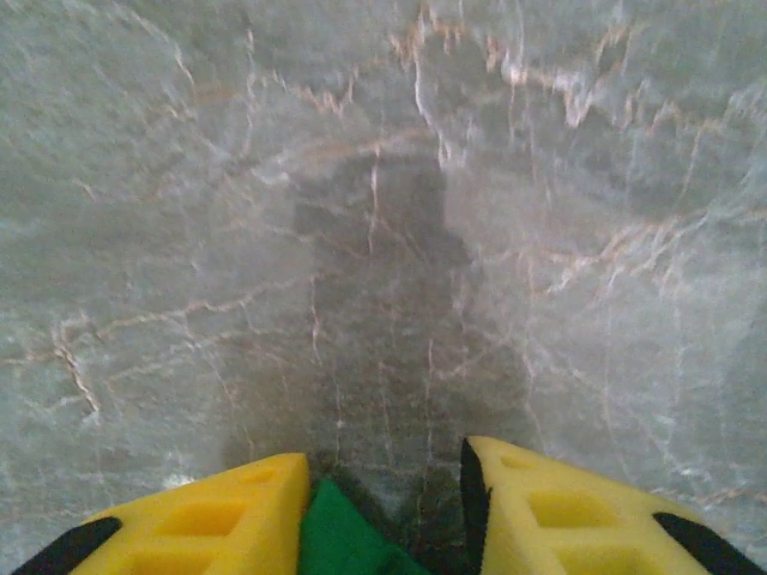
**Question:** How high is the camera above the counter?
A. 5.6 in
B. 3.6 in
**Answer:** B

